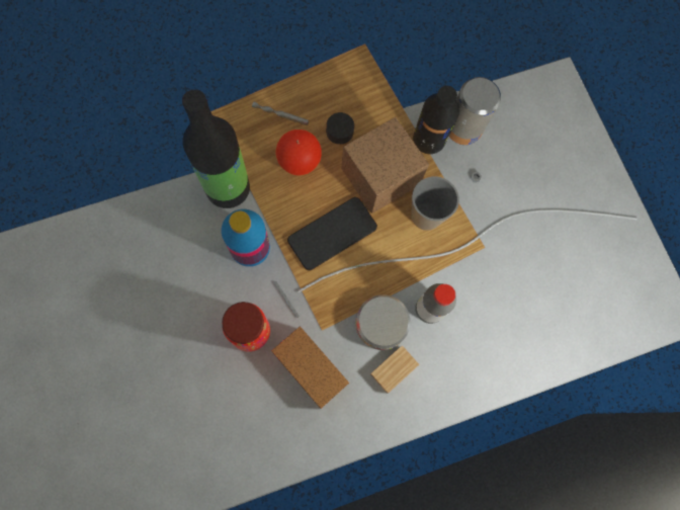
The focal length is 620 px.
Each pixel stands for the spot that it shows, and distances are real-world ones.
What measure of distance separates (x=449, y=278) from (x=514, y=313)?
119mm

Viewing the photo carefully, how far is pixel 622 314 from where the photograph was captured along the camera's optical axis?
1031 millimetres

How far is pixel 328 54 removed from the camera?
1.866 meters

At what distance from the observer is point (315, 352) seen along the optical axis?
0.959m

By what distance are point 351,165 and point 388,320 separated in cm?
25.5

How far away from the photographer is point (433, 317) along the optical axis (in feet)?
3.132

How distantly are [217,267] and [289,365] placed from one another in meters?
0.208

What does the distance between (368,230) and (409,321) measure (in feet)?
0.555

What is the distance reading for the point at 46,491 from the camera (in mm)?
930

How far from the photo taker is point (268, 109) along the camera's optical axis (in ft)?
3.581

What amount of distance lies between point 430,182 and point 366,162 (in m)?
0.108

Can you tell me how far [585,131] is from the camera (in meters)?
1.113

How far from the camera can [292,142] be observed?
1.010 metres

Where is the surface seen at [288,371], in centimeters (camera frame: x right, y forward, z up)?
(-8.1, 98.6, -18.5)

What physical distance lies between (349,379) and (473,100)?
48.2cm

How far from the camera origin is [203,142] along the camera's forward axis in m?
0.837

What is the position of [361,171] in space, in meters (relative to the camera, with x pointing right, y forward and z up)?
(0.034, 0.978, 0.131)

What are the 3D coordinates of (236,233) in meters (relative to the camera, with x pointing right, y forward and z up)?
(-0.152, 0.911, 0.032)
